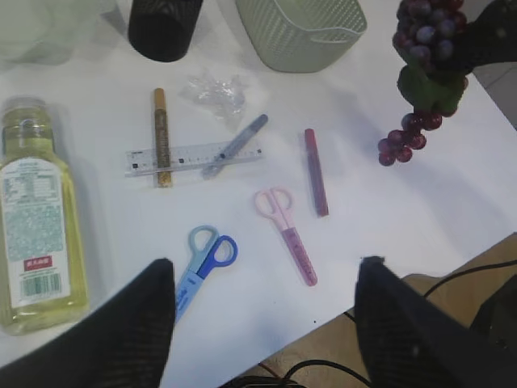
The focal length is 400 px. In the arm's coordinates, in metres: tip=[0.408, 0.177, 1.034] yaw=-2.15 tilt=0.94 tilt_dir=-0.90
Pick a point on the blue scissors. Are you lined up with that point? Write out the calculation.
Blue scissors: at (203, 262)
Where the gripper would land if it went straight down: (135, 360)
Error right in the image ≈ 0.052 m
Error up in the image ≈ 0.092 m
Image right, in the arm's axes = (cos(yaw), sin(yaw)) = (cos(-2.15), sin(-2.15)) = (-0.547, -0.837)
Image up, in the arm's axes = (-sin(yaw), cos(yaw)) = (0.837, -0.547)
Move = error right × image right + error up × image up = 0.052 × (-0.547, -0.837) + 0.092 × (0.837, -0.547) = (0.049, -0.094) m
Target = tip + move = (0.408, 0.177) + (0.049, -0.094) = (0.457, 0.083) m
Length of the move = √(0.049² + (-0.094)²) = 0.106 m
Lined up (within 0.02 m)? 0.106 ≥ 0.02, so no
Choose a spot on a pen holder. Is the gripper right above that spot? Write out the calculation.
Pen holder: at (162, 24)
Where the gripper would land if it went straight down: (135, 360)
Error right in the image ≈ -0.029 m (measured parallel to the ground, though from here the point appears right of the landing spot)
Error up in the image ≈ 0.354 m
Image right, in the arm's axes = (cos(yaw), sin(yaw)) = (cos(-2.15), sin(-2.15)) = (-0.547, -0.837)
Image up, in the arm's axes = (-sin(yaw), cos(yaw)) = (0.837, -0.547)
Move = error right × image right + error up × image up = -0.029 × (-0.547, -0.837) + 0.354 × (0.837, -0.547) = (0.312, -0.169) m
Target = tip + move = (0.408, 0.177) + (0.312, -0.169) = (0.720, 0.008) m
Length of the move = √(0.312² + (-0.169)²) = 0.355 m
Lined up (within 0.02 m)? 0.355 ≥ 0.02, so no
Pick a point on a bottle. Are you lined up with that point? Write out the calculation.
Bottle: at (44, 290)
Where the gripper would land if it went straight down: (135, 360)
Error right in the image ≈ -0.078 m
Error up in the image ≈ 0.039 m
Image right, in the arm's axes = (cos(yaw), sin(yaw)) = (cos(-2.15), sin(-2.15)) = (-0.547, -0.837)
Image up, in the arm's axes = (-sin(yaw), cos(yaw)) = (0.837, -0.547)
Move = error right × image right + error up × image up = -0.078 × (-0.547, -0.837) + 0.039 × (0.837, -0.547) = (0.075, 0.044) m
Target = tip + move = (0.408, 0.177) + (0.075, 0.044) = (0.483, 0.221) m
Length of the move = √(0.075² + 0.044²) = 0.087 m
Lined up (within 0.02 m)? 0.087 ≥ 0.02, so no
